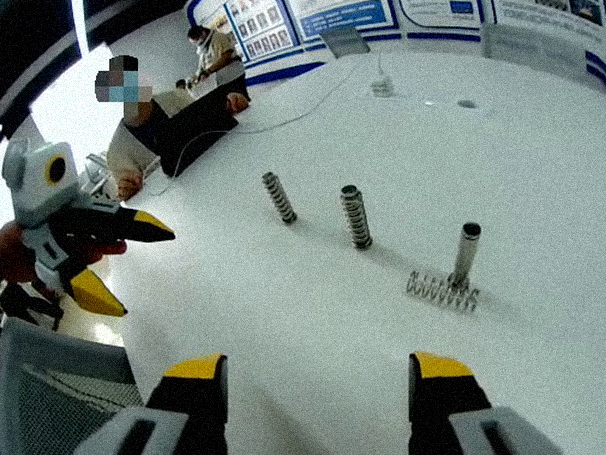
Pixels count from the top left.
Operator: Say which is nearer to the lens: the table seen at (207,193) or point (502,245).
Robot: Point (502,245).
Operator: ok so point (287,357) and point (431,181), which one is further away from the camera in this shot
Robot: Point (431,181).
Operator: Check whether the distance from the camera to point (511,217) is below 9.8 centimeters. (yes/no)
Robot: No.
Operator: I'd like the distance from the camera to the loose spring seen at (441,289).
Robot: 15.2 centimeters.
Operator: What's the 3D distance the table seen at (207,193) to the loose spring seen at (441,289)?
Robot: 35.0 centimeters.
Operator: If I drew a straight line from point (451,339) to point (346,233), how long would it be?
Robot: 12.6 centimeters.
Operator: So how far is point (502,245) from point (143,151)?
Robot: 96.2 centimeters.
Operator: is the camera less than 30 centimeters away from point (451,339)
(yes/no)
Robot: Yes.
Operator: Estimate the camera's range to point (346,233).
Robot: 22.1 centimeters.
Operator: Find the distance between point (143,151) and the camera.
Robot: 73.0 centimeters.
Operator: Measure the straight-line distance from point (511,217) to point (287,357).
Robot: 21.7 centimeters.
